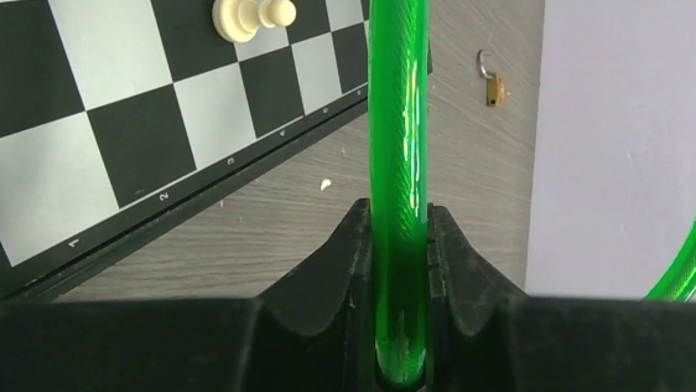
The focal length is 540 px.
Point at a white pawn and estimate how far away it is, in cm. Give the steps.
Location: (242, 15)
Endpoints: (212, 12), (287, 24)
Size in pixels = sqrt((287 - 212)^2 + (24 - 12)^2) = 76 px
Physical size: about 3.1 cm
Distance from the camera = focal length * physical size / size in pixels = 540 * 3.1 / 76 = 22.0 cm
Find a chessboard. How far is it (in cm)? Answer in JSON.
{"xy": [84, 117], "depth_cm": 17.0}
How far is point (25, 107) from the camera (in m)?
0.154
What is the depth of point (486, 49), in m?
0.580
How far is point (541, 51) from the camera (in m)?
0.807
